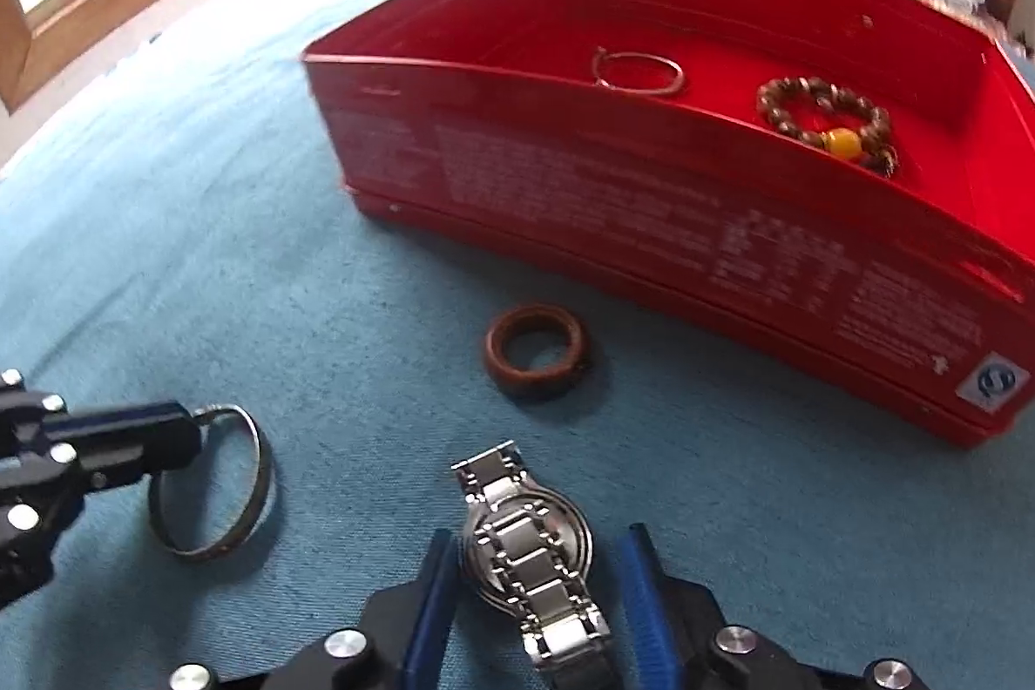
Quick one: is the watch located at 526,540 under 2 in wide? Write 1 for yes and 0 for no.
1
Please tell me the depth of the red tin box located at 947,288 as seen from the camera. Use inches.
3.6 in.
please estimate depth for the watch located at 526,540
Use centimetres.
10.9 cm.
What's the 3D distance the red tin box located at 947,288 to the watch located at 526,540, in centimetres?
10.9 cm.
